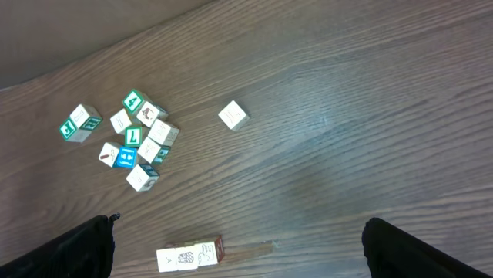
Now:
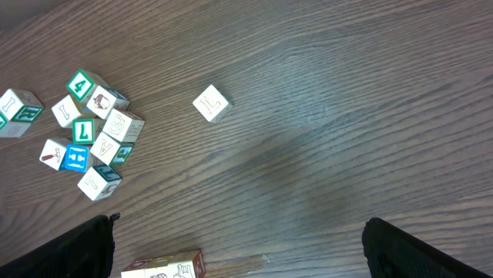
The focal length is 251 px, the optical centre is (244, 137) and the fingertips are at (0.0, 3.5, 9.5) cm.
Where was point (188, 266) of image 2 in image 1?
[210, 245]
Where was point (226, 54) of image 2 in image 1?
[245, 77]
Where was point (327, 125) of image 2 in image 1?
[326, 133]
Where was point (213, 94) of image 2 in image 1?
[234, 107]
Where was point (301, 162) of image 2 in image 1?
[305, 163]
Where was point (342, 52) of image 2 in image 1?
[337, 75]
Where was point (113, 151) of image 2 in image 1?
[155, 152]
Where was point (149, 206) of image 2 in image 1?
[180, 199]
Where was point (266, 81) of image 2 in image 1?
[277, 98]
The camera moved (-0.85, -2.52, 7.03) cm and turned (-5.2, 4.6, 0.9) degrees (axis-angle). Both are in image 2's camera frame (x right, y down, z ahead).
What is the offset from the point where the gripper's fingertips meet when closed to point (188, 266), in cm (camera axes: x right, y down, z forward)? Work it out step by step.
Same point in image 1: (210, 245)
Lens distortion: small
Corrected for the turn = (210, 245) rotated by (5.2, -4.6, -0.9) degrees = (192, 221)
Shift in y = 221 − 266 = -45 px
Pixels from centre = 221 − 137 = 84 px
Depth = (focal length × move down − pixels from centre × move ahead) ÷ shift = (251 × (-2.52) − 84 × 7.03) ÷ (-45) = (-632.52 − 590.52) ÷ (-45) = -1223.04 ÷ (-45) = 27.2 cm
Right of the camera = (x − centre x) × depth ÷ focal length = (188 − 244) × 27.2 ÷ 251 = -6.1 cm
Down from the camera = (y − centre y) × depth ÷ focal length = (266 − 137) × 27.2 ÷ 251 = 14.0 cm
Offset = (right, down, depth) − fingertips = (-6.1, 14.0, 27.2) − (0.0, 3.5, 9.5) = (-6.1, 10.5, 17.7) cm
Would the fingertips close on that exact spot? no
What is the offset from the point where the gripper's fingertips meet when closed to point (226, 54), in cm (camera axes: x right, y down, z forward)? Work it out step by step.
Same point in image 1: (245, 77)
Lens distortion: small
Corrected for the turn = (245, 77) rotated by (5.2, -4.6, -0.9) degrees = (223, 52)
Shift in x = 223 − 226 = -3 px, too small to triangulate
Depth ≈ 30.1 cm
Right of the camera = (x − centre x) × depth ÷ focal length = (226 − 244) × 30.1 ÷ 251 = -2.2 cm
Down from the camera = (y − centre y) × depth ÷ focal length = (54 − 137) × 30.1 ÷ 251 = -10.0 cm
Offset = (right, down, depth) − fingertips = (-2.2, -10.0, 30.1) − (0.0, 3.5, 9.5) = (-2.2, -13.5, 20.6) cm
Would the fingertips close on that exact spot? no
